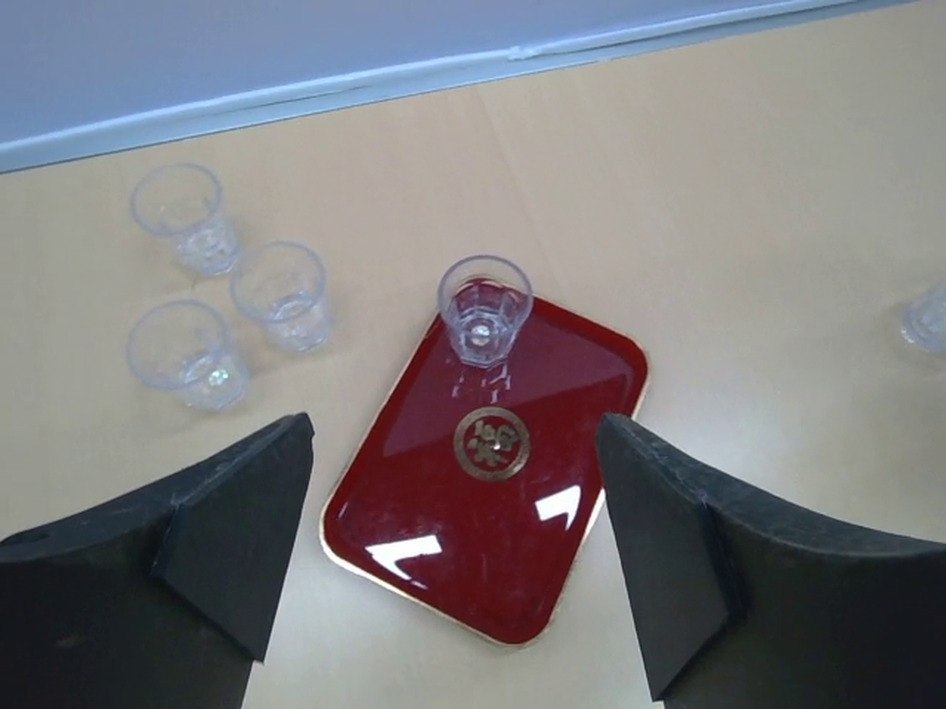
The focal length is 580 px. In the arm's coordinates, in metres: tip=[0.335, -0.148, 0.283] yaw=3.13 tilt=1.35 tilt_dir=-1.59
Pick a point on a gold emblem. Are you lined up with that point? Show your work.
Gold emblem: pixel (491, 436)
Going straight down, the gripper lands at: (457, 560)
Gap right in the image ≈ 0.023 m
Gap up in the image ≈ 0.086 m
Image right, in the arm's axes = (cos(yaw), sin(yaw)) = (cos(3.13), sin(3.13)) = (-1.000, 0.012)
Image up, in the arm's axes = (-sin(yaw), cos(yaw)) = (-0.012, -1.000)
Move = gap right × image right + gap up × image up = 0.023 × (-1.000, 0.012) + 0.086 × (-0.012, -1.000) = (-0.024, -0.086) m
Goal = tip + move = (0.335, -0.148) + (-0.024, -0.086) = (0.311, -0.234) m
Distance to move = √((-0.024)² + (-0.086)²) = 0.089 m
Lined up (within 0.02 m)? 0.089 ≥ 0.02, so no
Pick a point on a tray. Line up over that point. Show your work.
Tray: pixel (464, 505)
Going straight down, the gripper lands at: (457, 560)
Gap right in the image ≈ 0.005 m
Gap up in the image ≈ 0.036 m
Image right, in the arm's axes = (cos(yaw), sin(yaw)) = (cos(3.13), sin(3.13)) = (-1.000, 0.012)
Image up, in the arm's axes = (-sin(yaw), cos(yaw)) = (-0.012, -1.000)
Move = gap right × image right + gap up × image up = 0.005 × (-1.000, 0.012) + 0.036 × (-0.012, -1.000) = (-0.005, -0.036) m
Goal = tip + move = (0.335, -0.148) + (-0.005, -0.036) = (0.330, -0.184) m
Distance to move = √((-0.005)² + (-0.036)²) = 0.036 m
Lined up to begin with (within 0.02 m)? 0.036 ≥ 0.02, so no
